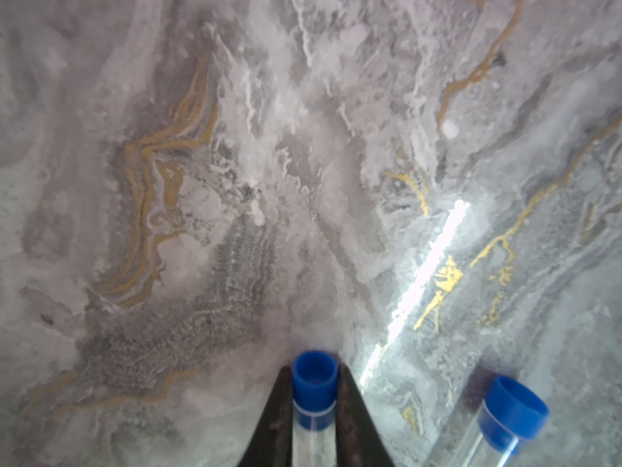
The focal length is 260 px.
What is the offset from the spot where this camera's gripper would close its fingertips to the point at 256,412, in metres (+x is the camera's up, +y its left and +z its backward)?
(-0.015, 0.023, -0.006)

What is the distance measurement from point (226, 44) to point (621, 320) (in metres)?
0.15

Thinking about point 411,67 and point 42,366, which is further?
point 42,366

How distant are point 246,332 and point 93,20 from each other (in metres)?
0.10

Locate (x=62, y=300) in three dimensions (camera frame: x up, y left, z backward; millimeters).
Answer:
(-22, 86, -93)

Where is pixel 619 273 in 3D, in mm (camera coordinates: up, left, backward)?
(-13, -104, -86)

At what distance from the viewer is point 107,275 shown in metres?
0.09

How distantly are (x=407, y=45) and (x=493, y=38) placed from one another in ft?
0.08

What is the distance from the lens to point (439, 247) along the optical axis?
0.09m

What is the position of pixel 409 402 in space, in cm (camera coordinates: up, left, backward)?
(-6.0, -3.8, -10.0)

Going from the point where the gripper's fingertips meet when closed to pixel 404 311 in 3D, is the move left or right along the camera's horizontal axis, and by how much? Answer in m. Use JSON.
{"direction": "right", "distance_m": 0.031}

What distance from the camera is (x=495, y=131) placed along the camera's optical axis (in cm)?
7.7

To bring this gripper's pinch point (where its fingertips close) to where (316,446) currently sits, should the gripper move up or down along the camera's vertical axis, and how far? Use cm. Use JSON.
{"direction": "down", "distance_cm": 2.9}

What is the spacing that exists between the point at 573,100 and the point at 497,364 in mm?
84

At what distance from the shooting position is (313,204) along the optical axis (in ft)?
0.27

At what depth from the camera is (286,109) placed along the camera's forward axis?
77mm

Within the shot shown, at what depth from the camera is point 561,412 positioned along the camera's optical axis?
0.326 ft

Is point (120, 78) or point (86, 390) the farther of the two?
point (86, 390)

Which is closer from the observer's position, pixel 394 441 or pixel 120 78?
pixel 120 78

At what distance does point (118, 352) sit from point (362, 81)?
120 millimetres

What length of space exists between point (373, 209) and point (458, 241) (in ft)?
0.10

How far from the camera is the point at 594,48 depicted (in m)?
0.07

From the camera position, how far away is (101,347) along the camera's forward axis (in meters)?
0.10

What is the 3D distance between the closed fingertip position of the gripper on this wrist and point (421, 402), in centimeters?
4.2

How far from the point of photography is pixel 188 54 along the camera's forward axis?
0.243 feet
